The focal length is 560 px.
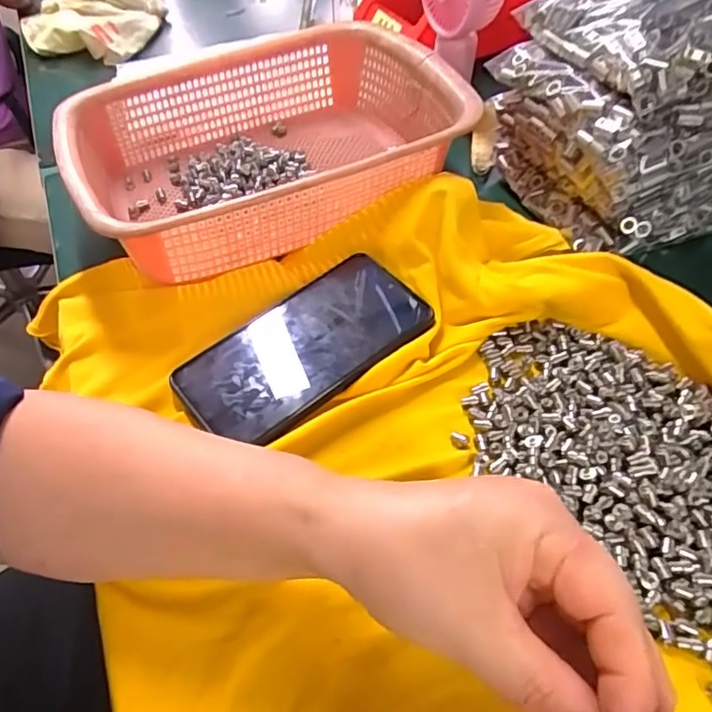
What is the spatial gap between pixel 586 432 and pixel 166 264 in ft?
0.927

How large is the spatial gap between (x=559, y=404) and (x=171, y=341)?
249 millimetres

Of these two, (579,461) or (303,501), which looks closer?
(303,501)

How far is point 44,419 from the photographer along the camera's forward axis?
0.247m

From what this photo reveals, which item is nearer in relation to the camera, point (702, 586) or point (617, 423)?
point (702, 586)

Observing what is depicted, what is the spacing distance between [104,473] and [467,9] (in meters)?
0.450

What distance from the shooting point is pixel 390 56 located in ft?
1.631

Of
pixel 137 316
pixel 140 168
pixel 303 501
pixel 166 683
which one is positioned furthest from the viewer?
pixel 140 168

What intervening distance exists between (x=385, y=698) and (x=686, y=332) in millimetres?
264

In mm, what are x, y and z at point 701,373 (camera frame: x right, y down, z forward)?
(195, 12, 351)

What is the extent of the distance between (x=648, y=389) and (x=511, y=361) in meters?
0.075

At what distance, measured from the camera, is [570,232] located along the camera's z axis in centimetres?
42.5

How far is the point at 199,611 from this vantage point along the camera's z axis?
0.259 metres

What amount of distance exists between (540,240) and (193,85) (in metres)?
0.318

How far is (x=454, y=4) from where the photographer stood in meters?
0.481

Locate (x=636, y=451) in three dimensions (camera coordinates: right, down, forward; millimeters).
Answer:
(143, 51, 310)

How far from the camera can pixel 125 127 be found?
1.581 ft

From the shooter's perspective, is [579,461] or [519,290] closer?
[579,461]

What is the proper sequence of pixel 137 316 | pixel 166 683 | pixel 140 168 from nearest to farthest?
pixel 166 683
pixel 137 316
pixel 140 168

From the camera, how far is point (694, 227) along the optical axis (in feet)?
1.426

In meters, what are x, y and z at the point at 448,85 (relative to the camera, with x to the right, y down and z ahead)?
(0.064, -0.195, 0.434)

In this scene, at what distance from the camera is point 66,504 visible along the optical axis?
228 mm

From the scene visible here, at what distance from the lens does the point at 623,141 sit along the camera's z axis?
355mm
